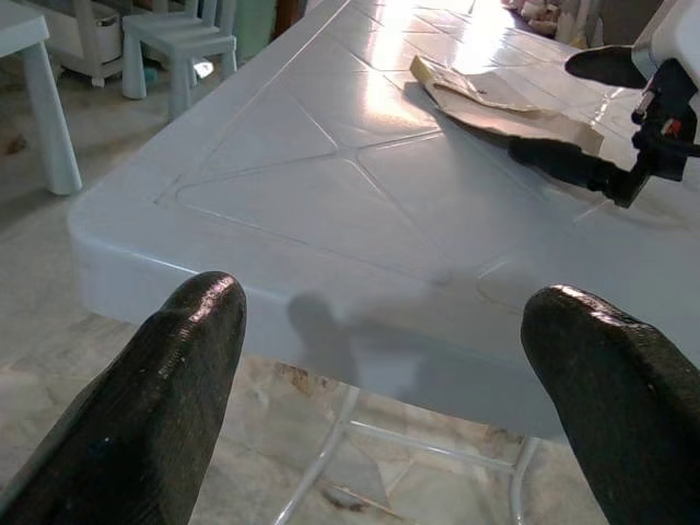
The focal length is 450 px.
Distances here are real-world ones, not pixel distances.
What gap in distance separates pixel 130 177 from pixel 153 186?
0.044ft

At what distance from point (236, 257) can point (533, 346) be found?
124 millimetres

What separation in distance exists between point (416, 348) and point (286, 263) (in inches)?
2.54

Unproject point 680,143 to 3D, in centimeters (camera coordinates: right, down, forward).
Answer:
(18.8, -6.9, 25.2)

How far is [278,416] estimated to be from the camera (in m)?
0.913

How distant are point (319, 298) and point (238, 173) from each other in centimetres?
9.0

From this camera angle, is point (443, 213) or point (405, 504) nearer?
point (443, 213)

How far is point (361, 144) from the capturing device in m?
0.289

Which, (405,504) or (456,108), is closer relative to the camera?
(456,108)

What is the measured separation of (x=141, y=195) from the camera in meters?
0.199

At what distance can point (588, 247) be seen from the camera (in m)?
0.258

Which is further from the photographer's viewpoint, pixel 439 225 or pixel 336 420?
pixel 336 420

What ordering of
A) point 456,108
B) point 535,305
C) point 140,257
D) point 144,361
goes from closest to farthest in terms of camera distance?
point 144,361, point 535,305, point 140,257, point 456,108

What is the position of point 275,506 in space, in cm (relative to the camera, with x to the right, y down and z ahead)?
(-14.1, 44.2, 80.3)

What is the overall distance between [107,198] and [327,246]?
0.099 metres

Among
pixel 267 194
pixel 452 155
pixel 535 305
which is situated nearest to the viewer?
pixel 535 305

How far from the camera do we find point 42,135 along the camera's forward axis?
1086mm

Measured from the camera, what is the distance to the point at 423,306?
188mm

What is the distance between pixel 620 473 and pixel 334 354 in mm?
127

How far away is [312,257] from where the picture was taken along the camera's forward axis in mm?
194

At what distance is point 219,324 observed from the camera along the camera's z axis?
0.084 m

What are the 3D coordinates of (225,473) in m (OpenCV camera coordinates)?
(-0.237, 0.390, 0.824)

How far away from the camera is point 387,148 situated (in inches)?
11.59
